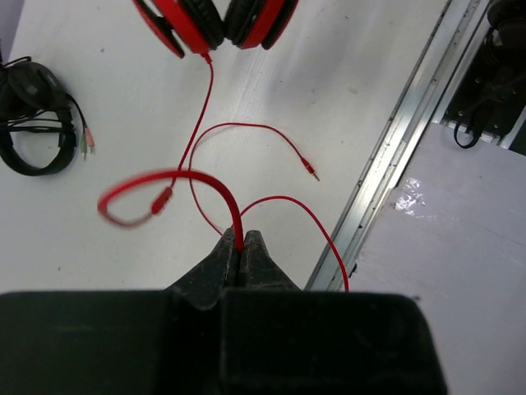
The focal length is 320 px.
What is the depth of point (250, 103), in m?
0.469
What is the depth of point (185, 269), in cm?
51.7
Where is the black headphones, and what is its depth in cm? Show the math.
Location: (31, 92)
Opposite edges: (40, 64), (40, 175)
Size in pixels = 175 - 64 = 111 px
Real size ≈ 18.9 cm
Depth = focal length · real size / size in pixels = 320 · 18.9 / 111 = 54.5 cm
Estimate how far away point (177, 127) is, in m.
0.511
